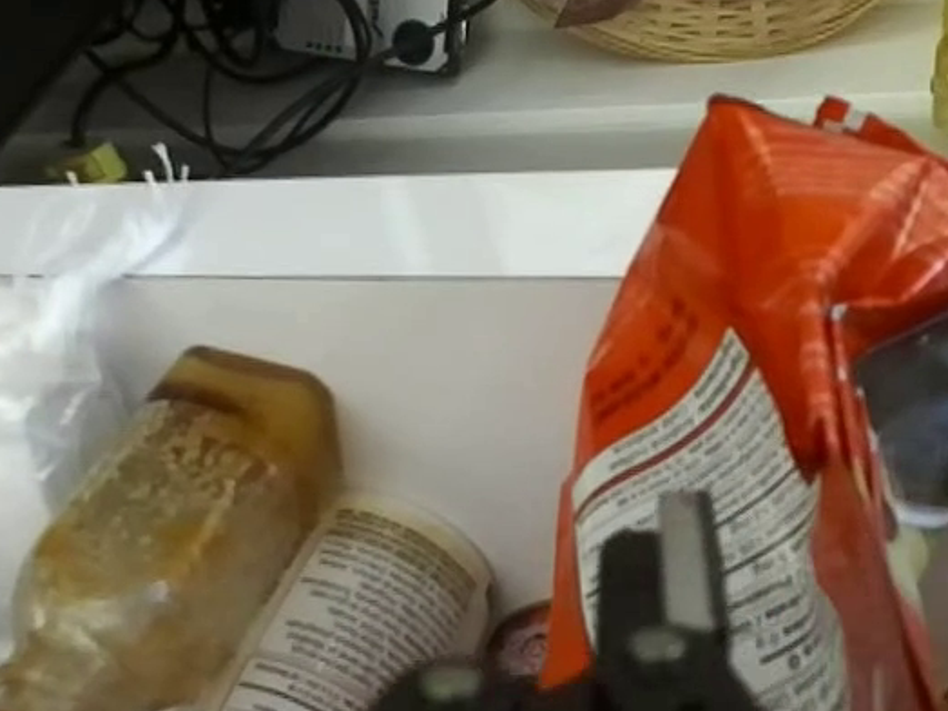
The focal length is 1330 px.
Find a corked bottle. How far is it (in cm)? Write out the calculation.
Pixel: (160, 557)
Edges: (34, 547), (222, 667)
Size in pixels = √((222 - 34)² + (667 - 547)²) = 223 px
Actual size ≈ 4.6 cm
Depth = focal length × actual size / size in pixels = 1330 × 4.6 / 223 = 27.4 cm
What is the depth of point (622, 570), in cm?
15.0
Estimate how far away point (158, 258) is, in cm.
30.9
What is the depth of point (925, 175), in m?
0.214
